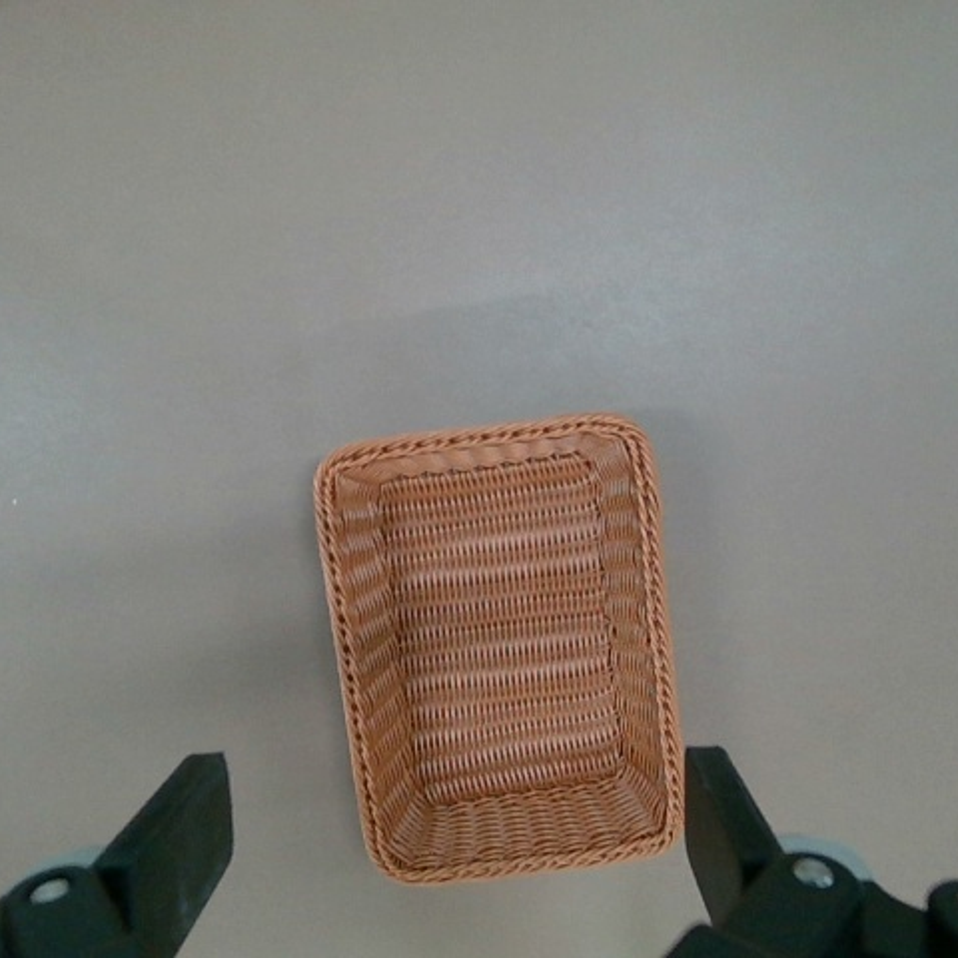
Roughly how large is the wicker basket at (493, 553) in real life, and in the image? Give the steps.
Physical size ≈ 33.6 cm
Opposite edges: (478, 429), (528, 871)
Size in the image = sqrt((528 - 478)^2 + (871 - 429)^2) = 445 px
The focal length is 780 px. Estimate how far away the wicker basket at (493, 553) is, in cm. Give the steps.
Depth = focal length * physical size / size in the image = 780 * 33.6 / 445 = 58.9 cm
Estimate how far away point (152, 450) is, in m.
0.602
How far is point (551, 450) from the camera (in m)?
0.586
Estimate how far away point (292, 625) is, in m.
0.618
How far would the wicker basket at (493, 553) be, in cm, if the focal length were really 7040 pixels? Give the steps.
Depth = focal length * physical size / size in the image = 7040 * 33.6 / 445 = 531.6 cm
